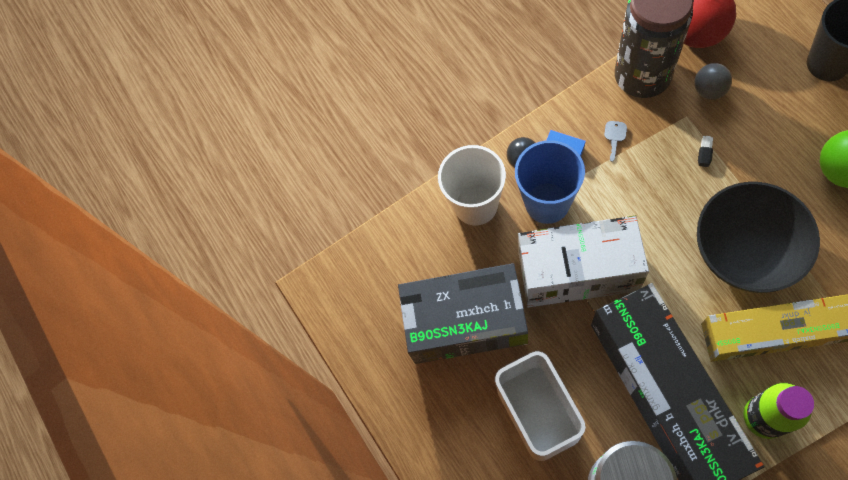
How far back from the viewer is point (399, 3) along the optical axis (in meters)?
1.806

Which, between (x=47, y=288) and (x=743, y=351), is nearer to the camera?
(x=47, y=288)

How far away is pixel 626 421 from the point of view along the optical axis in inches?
33.92

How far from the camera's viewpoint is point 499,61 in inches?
67.94

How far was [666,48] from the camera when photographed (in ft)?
2.895

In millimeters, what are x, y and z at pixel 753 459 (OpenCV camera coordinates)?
(315, 210, 769)

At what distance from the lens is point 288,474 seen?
74.9 cm

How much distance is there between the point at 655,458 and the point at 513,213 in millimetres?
335

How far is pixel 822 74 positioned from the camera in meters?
0.957

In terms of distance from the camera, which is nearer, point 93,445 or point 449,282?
point 93,445

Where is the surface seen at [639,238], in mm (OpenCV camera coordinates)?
(228, -2, 849)

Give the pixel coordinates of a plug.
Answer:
(705,151)

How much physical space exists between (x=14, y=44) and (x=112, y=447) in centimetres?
177.5

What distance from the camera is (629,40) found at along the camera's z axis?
89.7 centimetres

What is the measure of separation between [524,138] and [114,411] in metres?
0.618

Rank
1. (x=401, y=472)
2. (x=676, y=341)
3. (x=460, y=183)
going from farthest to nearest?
(x=460, y=183)
(x=401, y=472)
(x=676, y=341)

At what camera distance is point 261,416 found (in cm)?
79.8

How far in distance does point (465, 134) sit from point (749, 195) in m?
0.843
